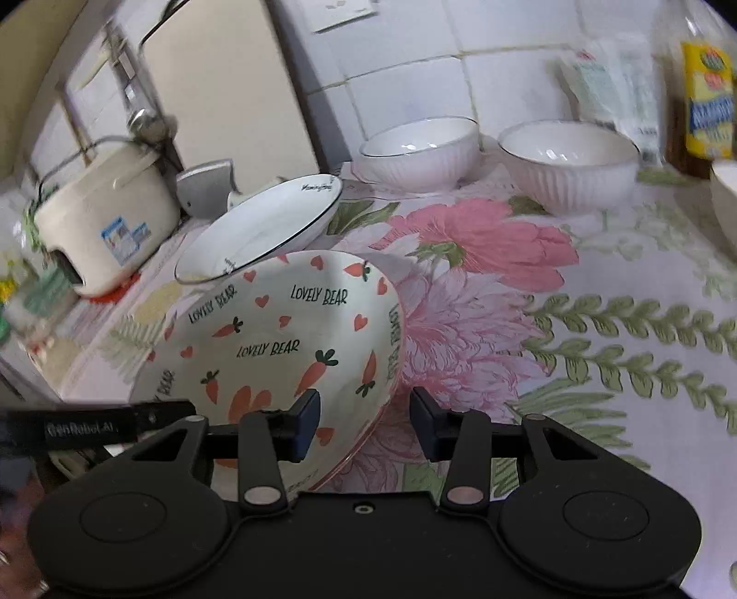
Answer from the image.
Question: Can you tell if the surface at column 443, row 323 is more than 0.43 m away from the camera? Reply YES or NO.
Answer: NO.

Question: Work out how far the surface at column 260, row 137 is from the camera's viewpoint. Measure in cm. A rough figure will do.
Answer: 41 cm.

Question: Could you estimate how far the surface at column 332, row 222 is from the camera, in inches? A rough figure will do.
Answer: 14 in.

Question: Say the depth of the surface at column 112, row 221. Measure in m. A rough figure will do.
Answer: 0.42 m.

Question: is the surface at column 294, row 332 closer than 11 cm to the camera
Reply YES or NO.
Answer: NO.

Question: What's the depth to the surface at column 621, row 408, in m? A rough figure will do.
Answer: 0.13 m.

